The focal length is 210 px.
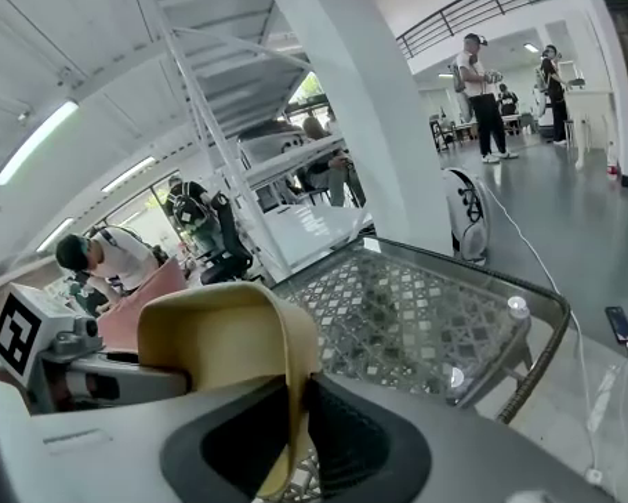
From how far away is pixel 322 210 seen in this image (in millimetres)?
1512

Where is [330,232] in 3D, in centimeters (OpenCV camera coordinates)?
(8.2, -9.4, 104.0)

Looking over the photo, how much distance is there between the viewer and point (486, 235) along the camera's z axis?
805mm

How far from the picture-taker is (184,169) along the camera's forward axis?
4431 mm

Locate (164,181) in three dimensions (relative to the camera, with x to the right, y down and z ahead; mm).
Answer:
(-3554, -1762, 4307)

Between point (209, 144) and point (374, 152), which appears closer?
point (374, 152)

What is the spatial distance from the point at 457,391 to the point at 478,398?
1.10 inches

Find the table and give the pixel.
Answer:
[418,314]

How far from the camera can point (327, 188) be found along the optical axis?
6.667ft

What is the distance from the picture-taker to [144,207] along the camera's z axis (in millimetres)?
4176

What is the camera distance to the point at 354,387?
0.265ft

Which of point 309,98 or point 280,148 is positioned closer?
point 280,148

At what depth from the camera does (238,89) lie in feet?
2.74

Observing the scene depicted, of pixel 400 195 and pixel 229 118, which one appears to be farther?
pixel 229 118

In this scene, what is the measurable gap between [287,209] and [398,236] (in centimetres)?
153.1

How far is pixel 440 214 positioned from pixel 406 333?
63.1 centimetres

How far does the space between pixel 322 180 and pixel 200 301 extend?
2.00 m

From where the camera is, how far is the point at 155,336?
0.14m
